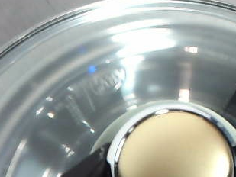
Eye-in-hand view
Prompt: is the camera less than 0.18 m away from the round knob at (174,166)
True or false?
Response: true

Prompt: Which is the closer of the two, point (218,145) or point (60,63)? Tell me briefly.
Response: Between point (60,63) and point (218,145), the nearer to the camera turns out to be point (218,145).

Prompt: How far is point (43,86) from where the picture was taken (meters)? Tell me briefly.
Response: Point (43,86) has a depth from the camera of 0.179 m.

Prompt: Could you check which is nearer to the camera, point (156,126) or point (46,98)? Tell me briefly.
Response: Between point (156,126) and point (46,98), the lens is nearest to point (156,126).

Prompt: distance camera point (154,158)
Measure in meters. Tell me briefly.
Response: The range from the camera to point (154,158) is 0.109 m.

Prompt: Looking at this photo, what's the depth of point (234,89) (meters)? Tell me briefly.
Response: Looking through the camera, point (234,89) is about 0.182 m away.

